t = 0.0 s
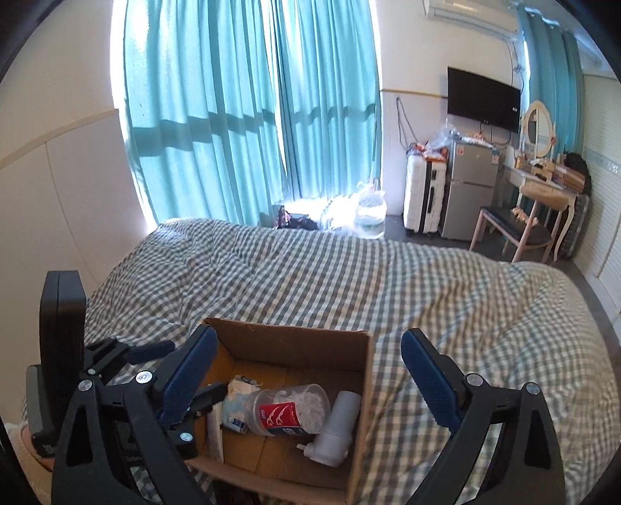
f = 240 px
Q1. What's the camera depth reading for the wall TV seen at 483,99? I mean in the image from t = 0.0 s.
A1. 4.0 ft.

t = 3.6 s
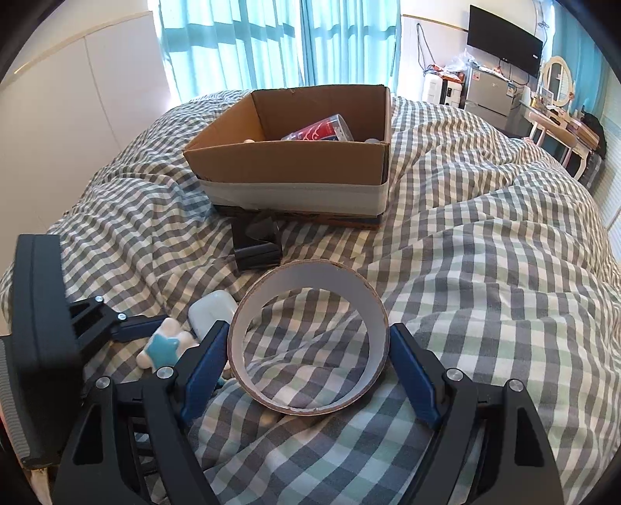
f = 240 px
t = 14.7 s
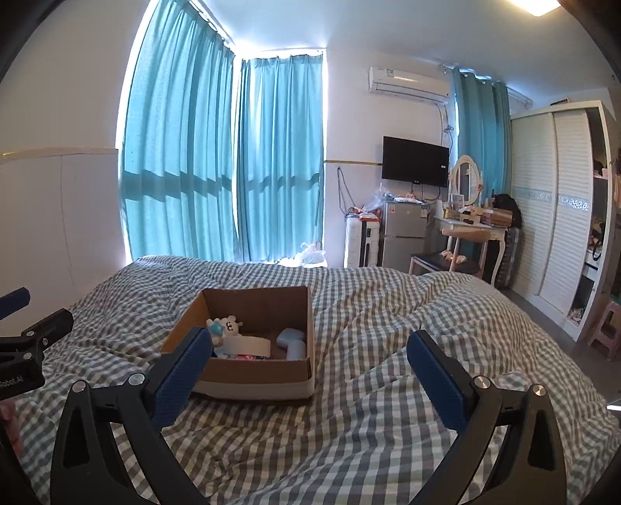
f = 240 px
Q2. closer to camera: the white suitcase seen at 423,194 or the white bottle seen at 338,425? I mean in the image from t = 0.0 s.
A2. The white bottle.

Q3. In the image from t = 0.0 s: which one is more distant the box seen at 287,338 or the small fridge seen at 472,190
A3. The small fridge.

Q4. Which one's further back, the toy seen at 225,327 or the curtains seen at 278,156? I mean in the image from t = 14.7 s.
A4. The curtains.

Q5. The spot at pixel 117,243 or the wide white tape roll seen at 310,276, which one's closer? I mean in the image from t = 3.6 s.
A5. The wide white tape roll seen at 310,276.

